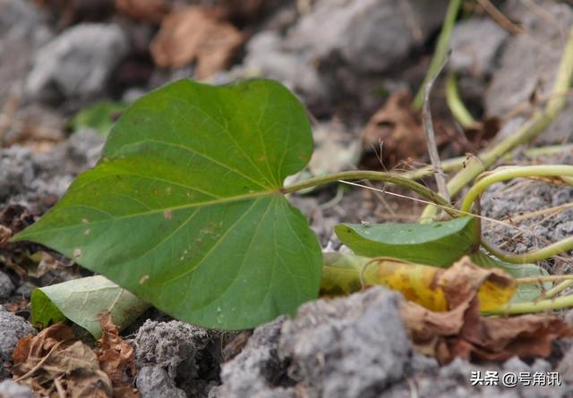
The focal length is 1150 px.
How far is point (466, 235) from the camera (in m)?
0.410
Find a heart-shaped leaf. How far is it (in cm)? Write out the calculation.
Position in the image: (198, 206)
Endpoints: (15, 238), (305, 163)
Size in the image = sqrt((305 - 15)^2 + (238 - 163)^2) = 300 px
Physical size: about 10.4 cm
Distance from the camera = focal length * physical size / size in the image = 1150 * 10.4 / 300 = 39.9 cm
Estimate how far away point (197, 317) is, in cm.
39.5
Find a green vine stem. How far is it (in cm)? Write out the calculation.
Position in the image: (375, 177)
Endpoints: (282, 188), (457, 211)
Size in the image = sqrt((457 - 282)^2 + (211 - 188)^2) = 177 px
Physical size: about 6.3 cm
Distance from the camera = focal length * physical size / size in the image = 1150 * 6.3 / 177 = 40.9 cm
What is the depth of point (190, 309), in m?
0.396
